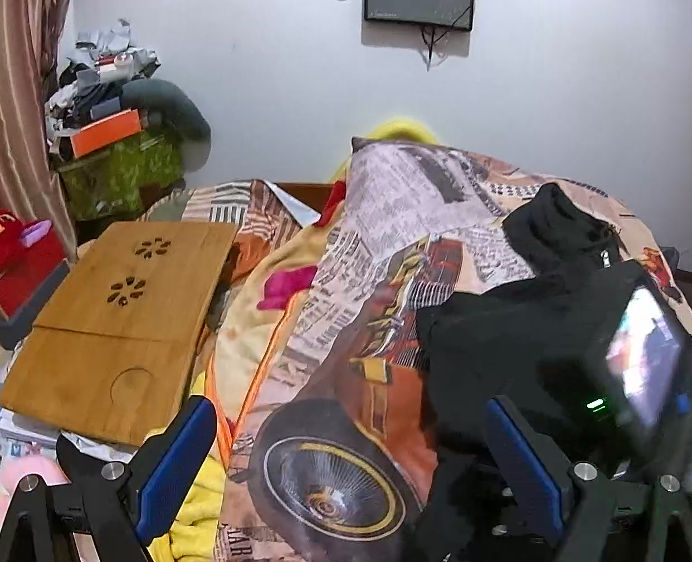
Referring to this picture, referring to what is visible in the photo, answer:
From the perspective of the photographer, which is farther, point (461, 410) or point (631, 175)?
point (631, 175)

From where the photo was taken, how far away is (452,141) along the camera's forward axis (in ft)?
4.228

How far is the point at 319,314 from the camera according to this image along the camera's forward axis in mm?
395

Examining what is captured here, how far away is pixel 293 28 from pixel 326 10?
0.146 metres

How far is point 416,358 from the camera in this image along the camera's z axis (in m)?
0.335

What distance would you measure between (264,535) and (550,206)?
0.573m

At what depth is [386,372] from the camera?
301 millimetres

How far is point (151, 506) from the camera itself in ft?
0.191

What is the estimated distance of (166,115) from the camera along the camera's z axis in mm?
1138

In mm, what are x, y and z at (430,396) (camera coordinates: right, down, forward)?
(71, 96, 269)

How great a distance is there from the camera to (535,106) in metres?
1.120

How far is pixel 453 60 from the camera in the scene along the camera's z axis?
1.080 metres

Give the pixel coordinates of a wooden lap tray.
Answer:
[120,325]

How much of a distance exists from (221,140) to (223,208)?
0.754m

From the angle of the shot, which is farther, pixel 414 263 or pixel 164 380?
pixel 414 263

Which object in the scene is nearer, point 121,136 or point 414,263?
point 414,263

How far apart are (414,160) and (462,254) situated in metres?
0.226

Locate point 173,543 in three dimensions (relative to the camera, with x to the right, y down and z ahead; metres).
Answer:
(-0.135, 0.198, 0.178)
